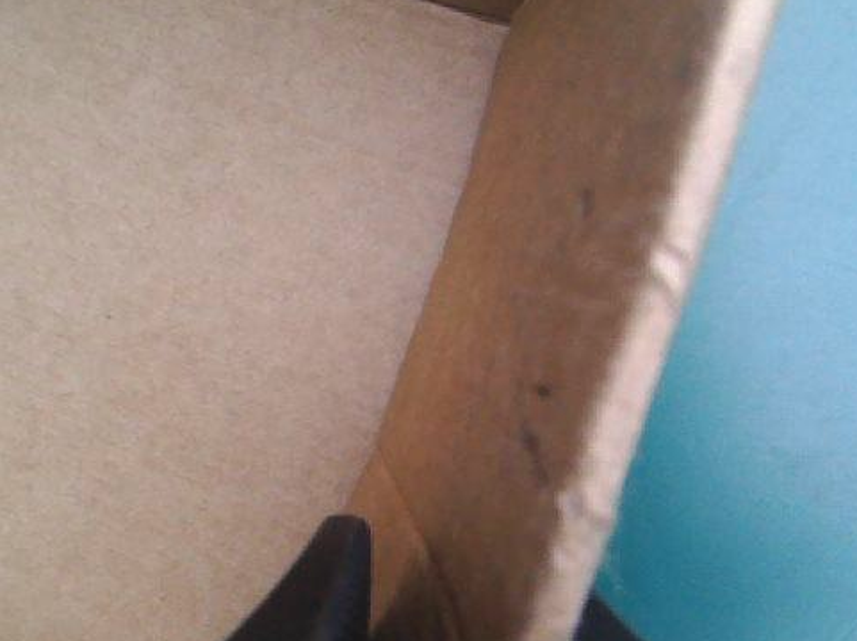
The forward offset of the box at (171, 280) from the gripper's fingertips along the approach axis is 66 mm.
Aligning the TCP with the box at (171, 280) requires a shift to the left.
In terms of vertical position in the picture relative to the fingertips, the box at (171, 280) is further up.
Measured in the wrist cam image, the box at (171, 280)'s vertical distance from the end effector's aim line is 24 mm up.
